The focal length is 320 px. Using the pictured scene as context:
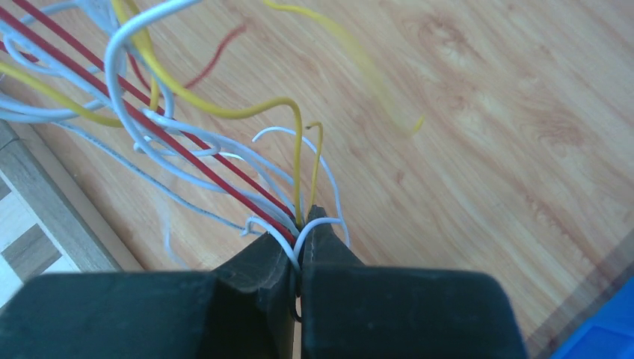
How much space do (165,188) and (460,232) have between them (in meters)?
0.23

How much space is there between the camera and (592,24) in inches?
10.16

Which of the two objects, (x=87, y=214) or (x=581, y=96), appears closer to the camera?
(x=87, y=214)

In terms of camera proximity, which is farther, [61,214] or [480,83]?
[480,83]

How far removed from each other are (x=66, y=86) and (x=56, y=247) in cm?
13.0

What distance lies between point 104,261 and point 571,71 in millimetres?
379

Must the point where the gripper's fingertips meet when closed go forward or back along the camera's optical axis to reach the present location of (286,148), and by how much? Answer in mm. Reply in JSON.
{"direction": "forward", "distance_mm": 100}

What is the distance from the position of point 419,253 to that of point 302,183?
0.334 feet

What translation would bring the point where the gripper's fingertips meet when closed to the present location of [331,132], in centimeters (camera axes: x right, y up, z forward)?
(2.0, 5.3, 10.1)

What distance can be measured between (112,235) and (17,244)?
0.06 metres

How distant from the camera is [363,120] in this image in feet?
0.82

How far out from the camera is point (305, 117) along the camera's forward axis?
252mm

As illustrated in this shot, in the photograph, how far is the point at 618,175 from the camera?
0.800 feet

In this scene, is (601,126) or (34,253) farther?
(601,126)

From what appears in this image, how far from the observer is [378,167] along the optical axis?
247 mm

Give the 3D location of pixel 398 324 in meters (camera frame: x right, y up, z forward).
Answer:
(0.008, -0.014, 0.030)

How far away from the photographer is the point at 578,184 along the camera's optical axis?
0.24m

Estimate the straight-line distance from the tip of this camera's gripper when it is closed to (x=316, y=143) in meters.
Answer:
0.11

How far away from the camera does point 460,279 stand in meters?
0.03

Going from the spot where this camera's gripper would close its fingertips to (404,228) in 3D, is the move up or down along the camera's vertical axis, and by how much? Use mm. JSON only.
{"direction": "down", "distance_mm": 20}

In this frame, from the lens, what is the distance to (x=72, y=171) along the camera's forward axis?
0.25 m

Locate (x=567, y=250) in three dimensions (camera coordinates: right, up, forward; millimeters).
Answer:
(190, -54, 238)

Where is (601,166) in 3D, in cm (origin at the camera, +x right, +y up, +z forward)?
(22.2, 0.9, 24.5)

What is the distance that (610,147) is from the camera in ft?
0.81

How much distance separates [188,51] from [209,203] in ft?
0.41
